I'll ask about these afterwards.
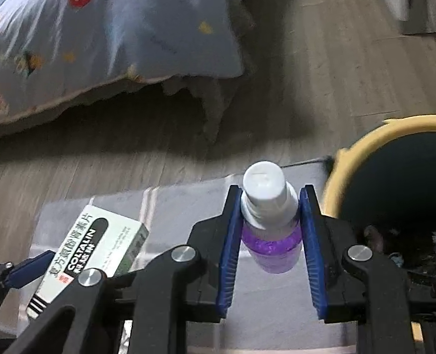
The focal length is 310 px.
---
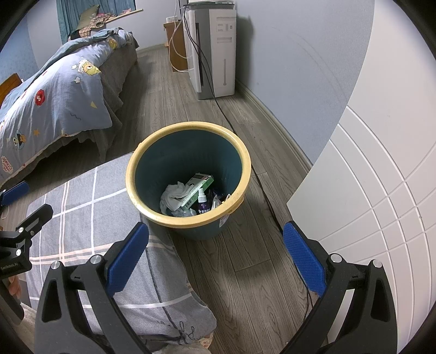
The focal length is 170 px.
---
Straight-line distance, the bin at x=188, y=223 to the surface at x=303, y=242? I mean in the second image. ~20.6 cm.
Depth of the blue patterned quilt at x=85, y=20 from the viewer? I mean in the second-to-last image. ~62.5 cm.
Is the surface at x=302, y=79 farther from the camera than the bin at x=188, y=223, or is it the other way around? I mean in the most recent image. The surface at x=302, y=79.
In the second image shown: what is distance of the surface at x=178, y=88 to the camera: ~107.7 cm.
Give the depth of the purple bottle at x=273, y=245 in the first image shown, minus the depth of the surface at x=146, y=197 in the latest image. -24.6 cm.
